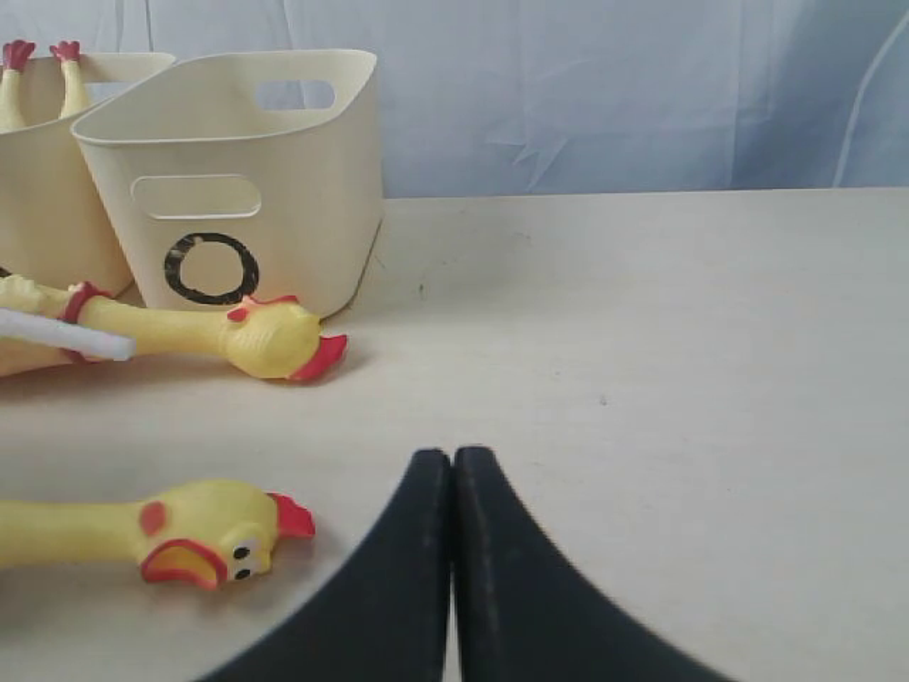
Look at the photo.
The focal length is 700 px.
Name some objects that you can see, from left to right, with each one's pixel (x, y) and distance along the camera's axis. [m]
beige plastic bin: [56, 229], 0.497 m
black ring: [175, 255], 0.467 m
yellow rubber chicken: [209, 534], 0.306 m
beige plastic bin: [212, 196], 0.456 m
yellow rubber chicken: [277, 338], 0.436 m

